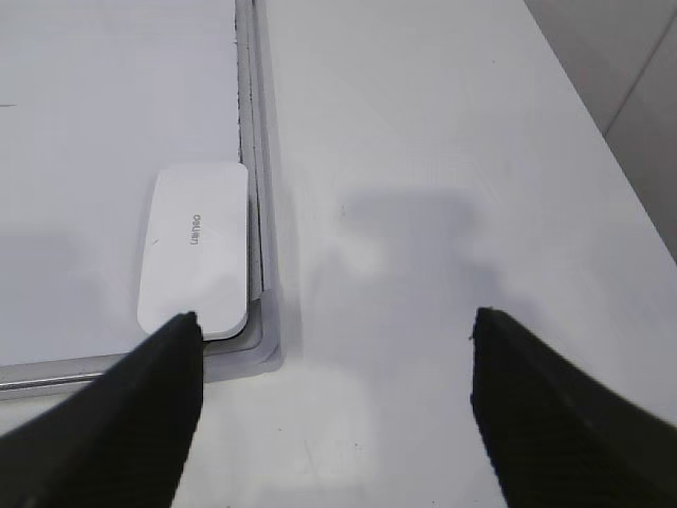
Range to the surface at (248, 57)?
I'd estimate 460 millimeters.
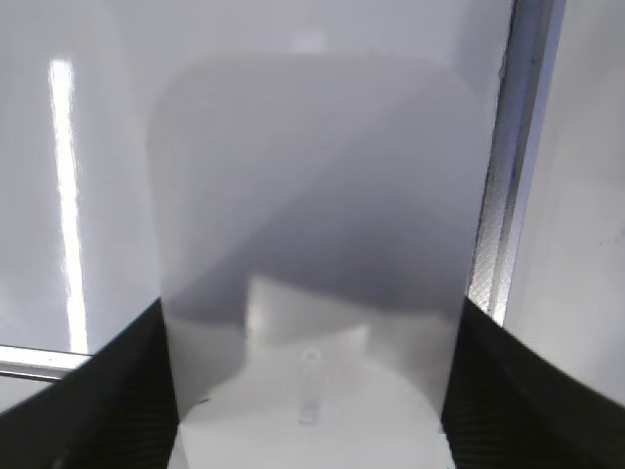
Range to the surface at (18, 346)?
I'd estimate 288 millimeters.
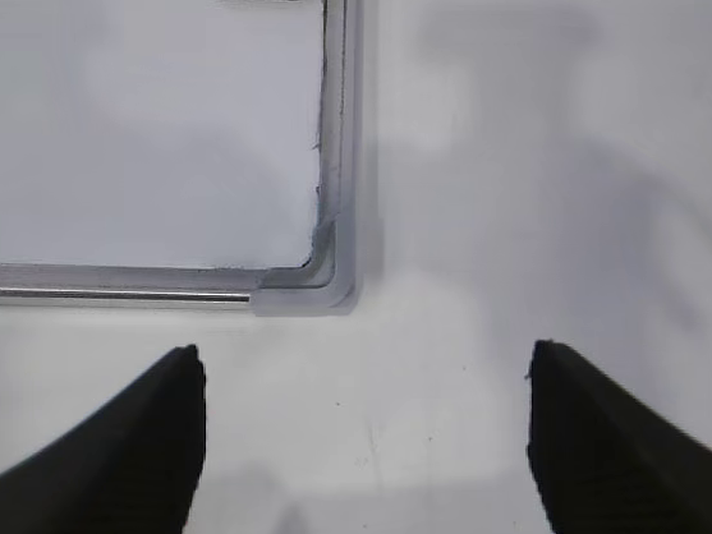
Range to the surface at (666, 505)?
I'd estimate 72 millimeters.
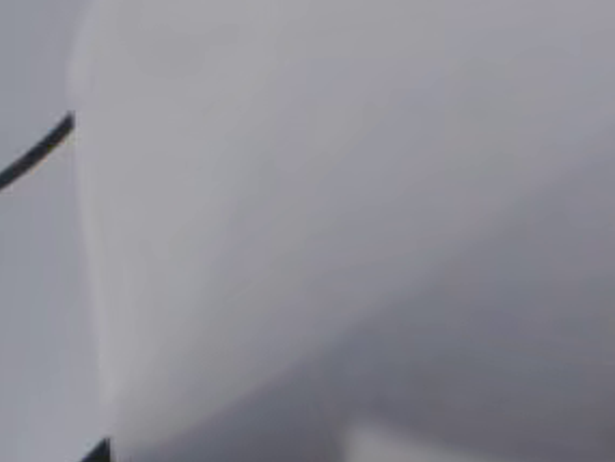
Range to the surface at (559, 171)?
I'd estimate 85 millimeters.
